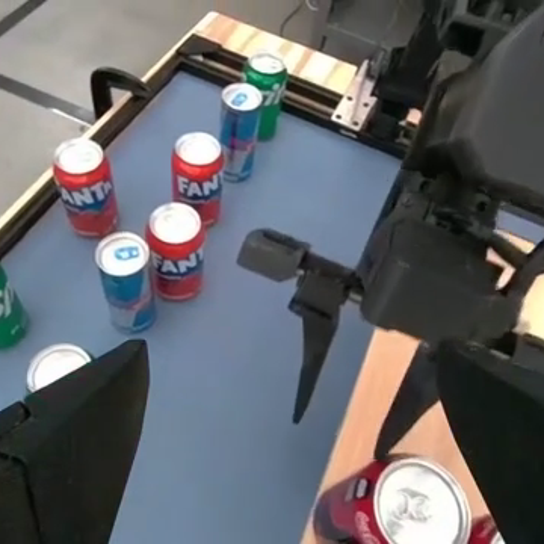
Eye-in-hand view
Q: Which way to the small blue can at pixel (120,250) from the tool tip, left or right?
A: left
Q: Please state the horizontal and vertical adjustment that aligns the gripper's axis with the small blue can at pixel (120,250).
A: left 0.141 m, then down 0.088 m
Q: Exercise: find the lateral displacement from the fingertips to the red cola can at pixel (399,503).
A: right 0.077 m
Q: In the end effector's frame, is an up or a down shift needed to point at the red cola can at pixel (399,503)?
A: down
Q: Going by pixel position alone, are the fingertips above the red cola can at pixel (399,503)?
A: yes
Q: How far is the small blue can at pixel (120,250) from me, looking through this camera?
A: approx. 0.493 m
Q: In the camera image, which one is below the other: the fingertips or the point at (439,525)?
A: the point at (439,525)
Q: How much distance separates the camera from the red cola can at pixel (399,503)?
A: approx. 0.283 m
